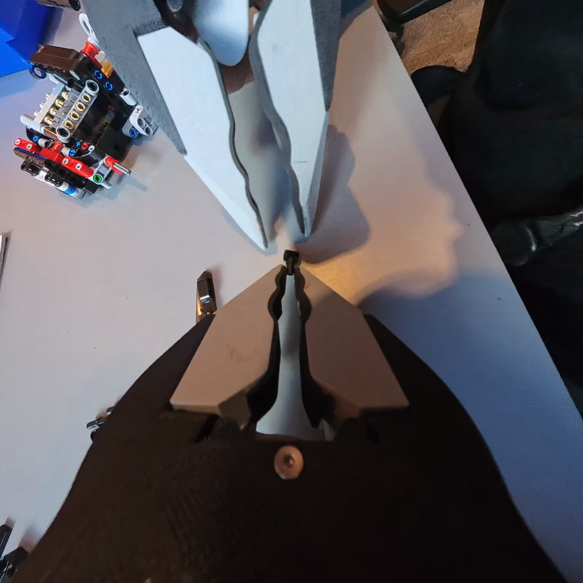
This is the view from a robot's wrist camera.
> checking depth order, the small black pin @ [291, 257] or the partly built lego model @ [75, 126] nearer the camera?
The small black pin
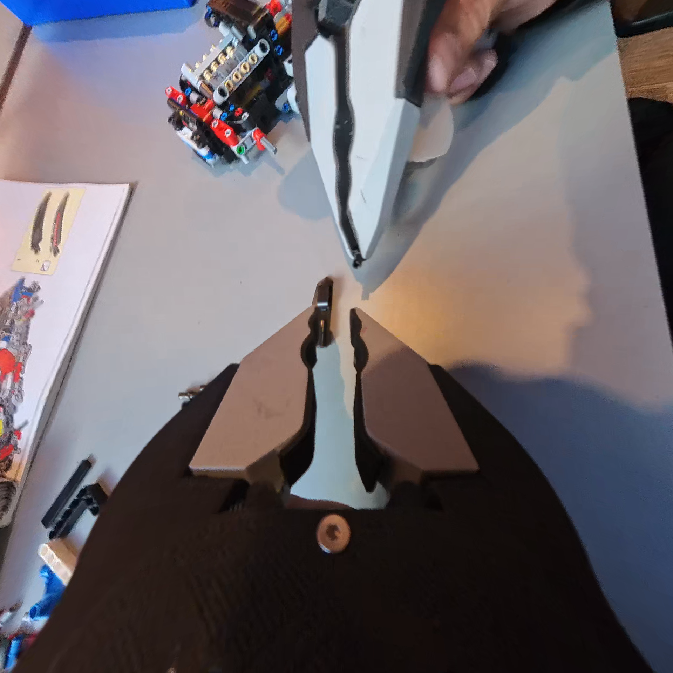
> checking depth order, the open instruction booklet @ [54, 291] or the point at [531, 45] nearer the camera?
The point at [531, 45]
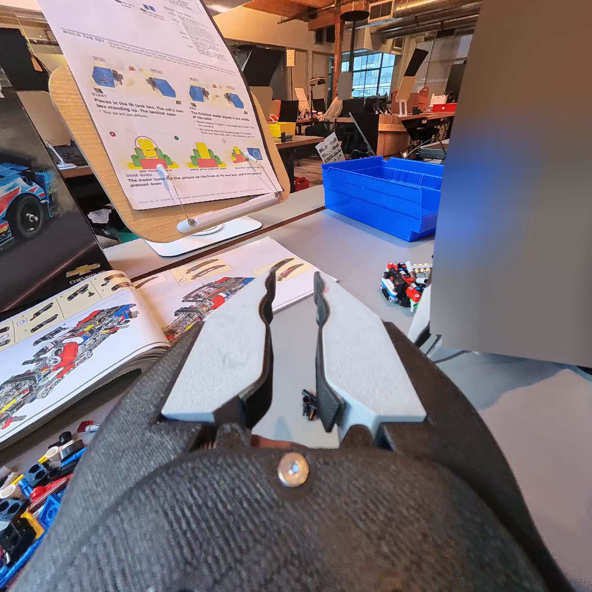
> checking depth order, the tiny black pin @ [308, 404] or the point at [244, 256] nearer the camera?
The tiny black pin @ [308, 404]
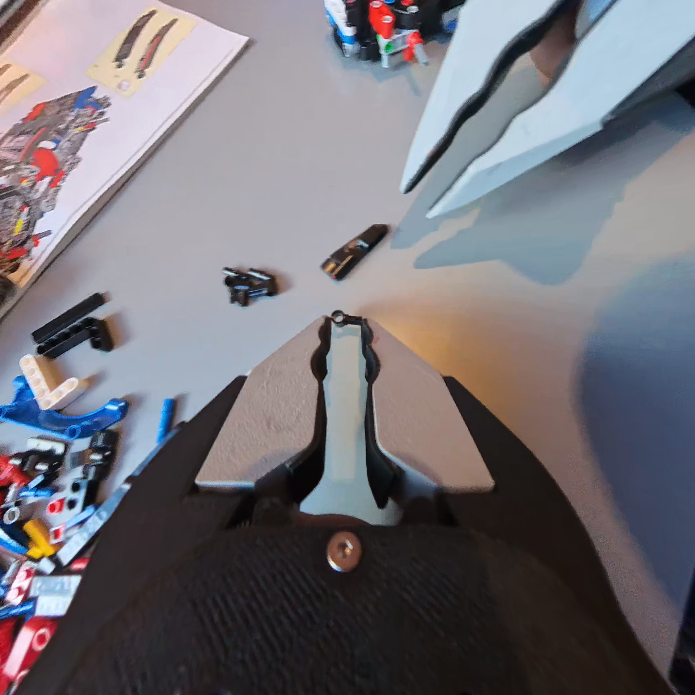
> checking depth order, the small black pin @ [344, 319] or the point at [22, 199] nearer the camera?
The small black pin @ [344, 319]
